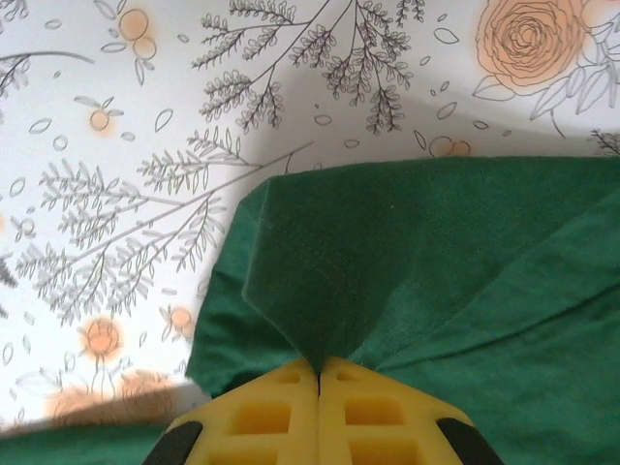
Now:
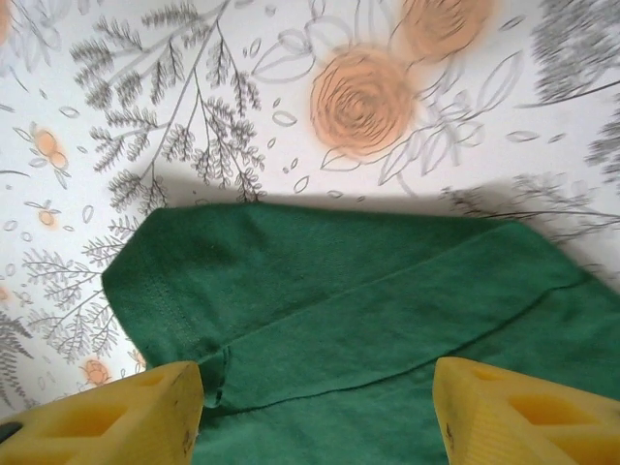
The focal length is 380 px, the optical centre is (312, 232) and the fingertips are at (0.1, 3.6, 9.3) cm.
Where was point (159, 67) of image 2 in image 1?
out of view
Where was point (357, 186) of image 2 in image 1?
[506, 119]
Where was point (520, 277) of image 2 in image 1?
out of view
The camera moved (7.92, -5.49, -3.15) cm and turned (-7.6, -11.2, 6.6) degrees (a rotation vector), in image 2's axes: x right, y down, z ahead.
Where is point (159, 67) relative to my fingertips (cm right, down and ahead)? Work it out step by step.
Match in image 1: out of view, so can't triangulate
Depth ≈ 15.8 cm
Right of the camera = (x − centre x) × depth ÷ focal length = (159 − 312) × 15.8 ÷ 380 = -6.4 cm
Down from the camera = (y − centre y) × depth ÷ focal length = (67 − 232) × 15.8 ÷ 380 = -6.9 cm
Offset = (right, down, depth) − fingertips = (-6.4, -6.9, 15.8) − (0.1, 3.6, 9.3) = (-6.5, -10.5, 6.5) cm
Is that point where the fingertips would close? no
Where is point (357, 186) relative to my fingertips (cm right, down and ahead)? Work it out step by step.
Match in image 1: (506, 119)
Lens distortion: small
Without the rotation = (506, 119) rotated by (7.6, 11.2, -6.6) degrees = (606, 10)
Parallax in x = 606 − 357 = 249 px
Pixels from centre = 606 − 312 = 294 px
Depth = (focal length × move right − pixels from centre × move ahead) ÷ parallax = (380 × 7.92 − 294 × (-3.15)) ÷ 249 = (3009.6 − (-926.1)) ÷ 249 = 3935.7 ÷ 249 = 15.8 cm
Right of the camera = (x − centre x) × depth ÷ focal length = (357 − 312) × 15.8 ÷ 380 = 1.9 cm
Down from the camera = (y − centre y) × depth ÷ focal length = (186 − 232) × 15.8 ÷ 380 = -1.9 cm
Offset = (right, down, depth) − fingertips = (1.9, -1.9, 15.8) − (0.1, 3.6, 9.3) = (1.8, -5.5, 6.5) cm
Is that point where the fingertips would close? no
